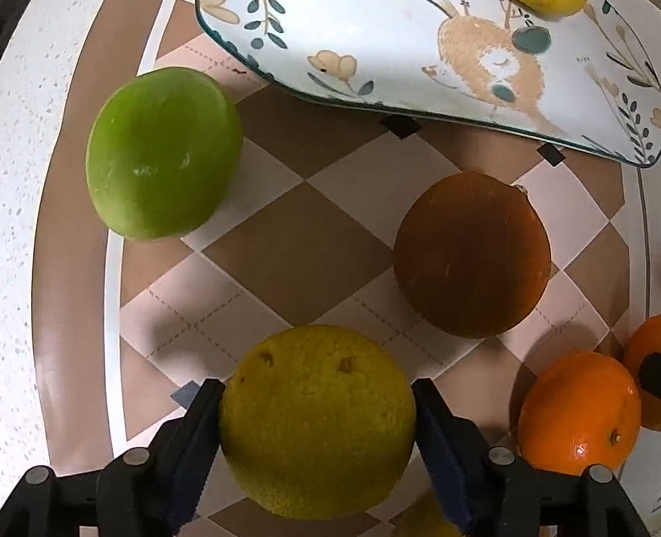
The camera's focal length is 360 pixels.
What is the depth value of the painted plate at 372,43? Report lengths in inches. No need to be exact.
6 inches
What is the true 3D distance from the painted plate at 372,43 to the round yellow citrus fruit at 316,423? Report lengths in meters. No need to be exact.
0.16 meters
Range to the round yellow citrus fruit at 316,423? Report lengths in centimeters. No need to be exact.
8 centimeters
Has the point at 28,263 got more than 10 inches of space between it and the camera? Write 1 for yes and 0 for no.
0
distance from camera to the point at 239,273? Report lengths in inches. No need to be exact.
5 inches
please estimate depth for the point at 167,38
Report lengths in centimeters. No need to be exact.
14 centimeters
